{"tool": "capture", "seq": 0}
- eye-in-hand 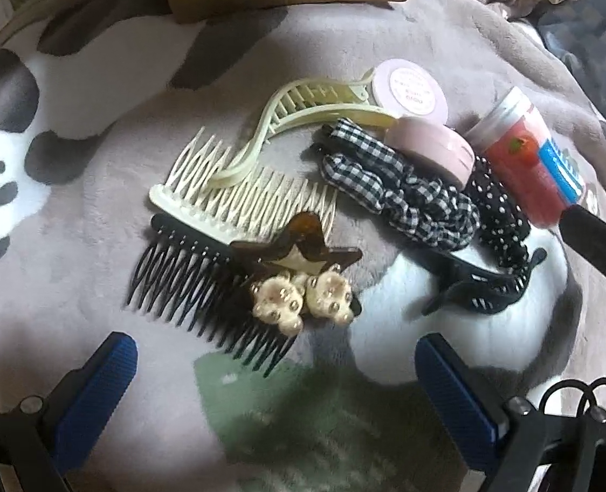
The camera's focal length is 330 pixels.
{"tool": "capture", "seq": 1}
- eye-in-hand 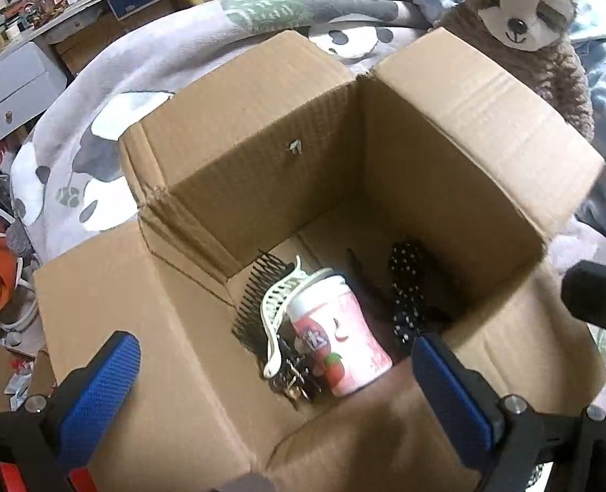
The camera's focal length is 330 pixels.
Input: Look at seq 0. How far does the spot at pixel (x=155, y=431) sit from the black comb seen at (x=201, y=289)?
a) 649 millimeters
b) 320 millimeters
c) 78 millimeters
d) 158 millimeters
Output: c
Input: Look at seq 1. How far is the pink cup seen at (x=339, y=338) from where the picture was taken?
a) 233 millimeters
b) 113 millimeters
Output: a
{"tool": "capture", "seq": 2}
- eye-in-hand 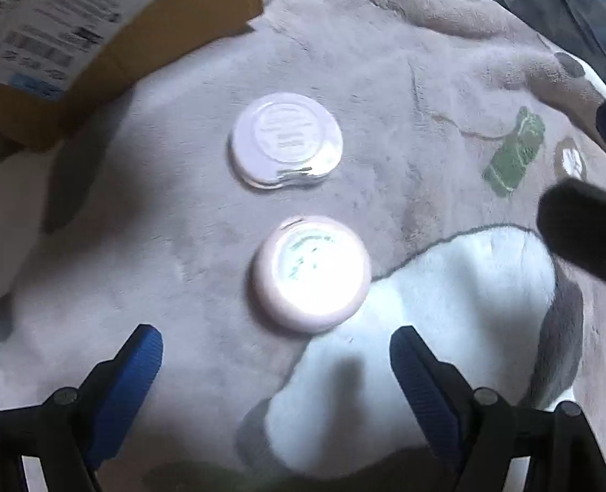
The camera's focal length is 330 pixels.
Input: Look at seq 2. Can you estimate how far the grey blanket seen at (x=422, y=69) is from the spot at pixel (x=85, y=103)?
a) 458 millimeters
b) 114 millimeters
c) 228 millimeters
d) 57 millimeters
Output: c
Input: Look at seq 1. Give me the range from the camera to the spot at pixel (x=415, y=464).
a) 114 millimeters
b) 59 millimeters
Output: a
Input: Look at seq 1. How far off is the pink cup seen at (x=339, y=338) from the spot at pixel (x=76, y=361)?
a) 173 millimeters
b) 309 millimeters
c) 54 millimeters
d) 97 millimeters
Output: a
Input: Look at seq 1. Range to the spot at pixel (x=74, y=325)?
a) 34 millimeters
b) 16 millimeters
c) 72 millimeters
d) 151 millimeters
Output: d
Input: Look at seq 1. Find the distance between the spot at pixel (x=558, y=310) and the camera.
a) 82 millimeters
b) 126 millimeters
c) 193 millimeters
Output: b
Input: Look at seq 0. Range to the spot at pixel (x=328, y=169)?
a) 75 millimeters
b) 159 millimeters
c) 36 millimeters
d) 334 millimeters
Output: b
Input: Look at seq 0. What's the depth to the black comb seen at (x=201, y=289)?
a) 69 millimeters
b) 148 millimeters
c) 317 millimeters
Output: b
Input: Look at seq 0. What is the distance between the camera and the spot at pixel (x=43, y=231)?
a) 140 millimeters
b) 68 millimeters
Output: a
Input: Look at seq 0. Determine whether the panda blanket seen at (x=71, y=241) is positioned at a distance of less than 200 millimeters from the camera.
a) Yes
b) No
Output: a
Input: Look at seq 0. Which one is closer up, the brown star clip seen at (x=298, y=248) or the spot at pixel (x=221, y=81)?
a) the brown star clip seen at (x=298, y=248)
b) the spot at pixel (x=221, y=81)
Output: a
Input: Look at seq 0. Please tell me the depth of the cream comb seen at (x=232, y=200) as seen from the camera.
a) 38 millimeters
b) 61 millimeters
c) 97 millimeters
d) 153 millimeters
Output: d
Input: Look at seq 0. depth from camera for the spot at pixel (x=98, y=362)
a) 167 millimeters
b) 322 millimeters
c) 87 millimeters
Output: c
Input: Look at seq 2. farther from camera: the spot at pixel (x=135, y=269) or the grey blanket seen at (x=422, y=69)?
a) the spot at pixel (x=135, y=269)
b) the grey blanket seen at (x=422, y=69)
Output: b
